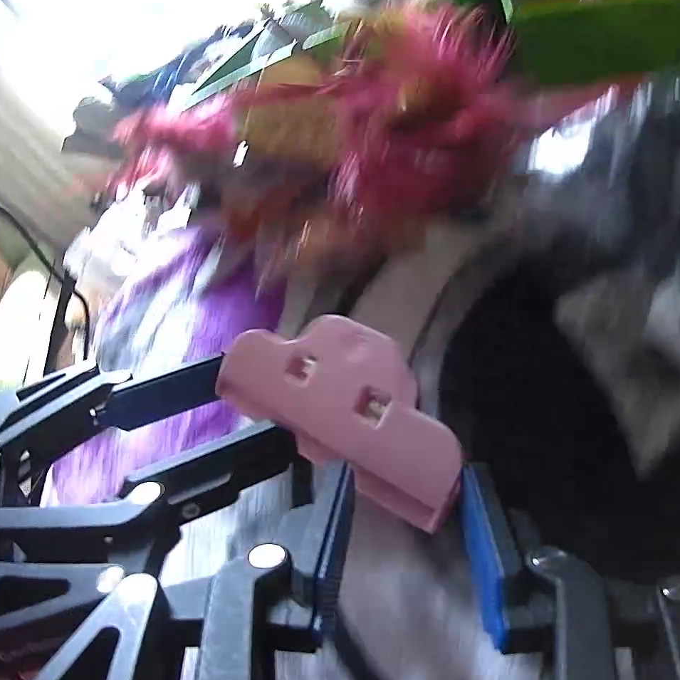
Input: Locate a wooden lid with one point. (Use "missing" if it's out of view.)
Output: missing
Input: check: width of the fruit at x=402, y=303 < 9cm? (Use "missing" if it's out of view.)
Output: missing
Input: Where in the image do you see a clip, and how far from the camera (in centimetres)? (Use "missing" if it's out of view.)
Output: x=347, y=399, 13.0cm
